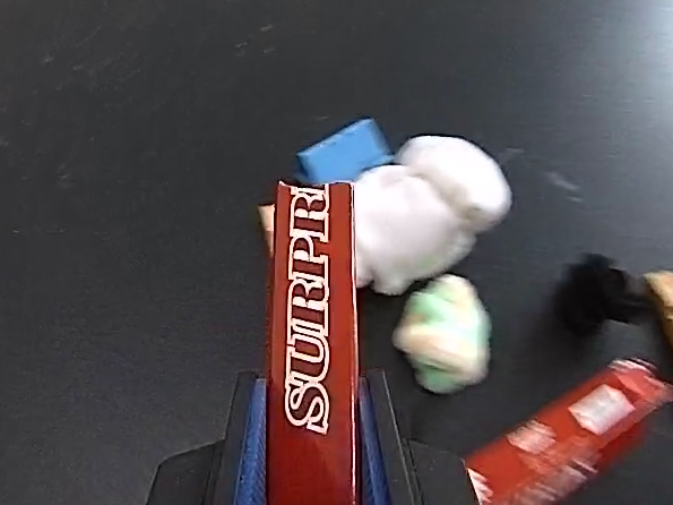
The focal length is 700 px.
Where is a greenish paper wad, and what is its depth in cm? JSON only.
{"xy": [442, 333], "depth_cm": 20.8}
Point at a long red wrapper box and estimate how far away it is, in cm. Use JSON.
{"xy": [313, 367], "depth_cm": 11.7}
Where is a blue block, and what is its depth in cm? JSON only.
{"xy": [342, 146], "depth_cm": 25.7}
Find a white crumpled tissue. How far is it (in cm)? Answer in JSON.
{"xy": [433, 225], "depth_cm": 21.4}
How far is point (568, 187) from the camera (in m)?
0.267
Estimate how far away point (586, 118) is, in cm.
29.1
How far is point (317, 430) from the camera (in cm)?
11.1
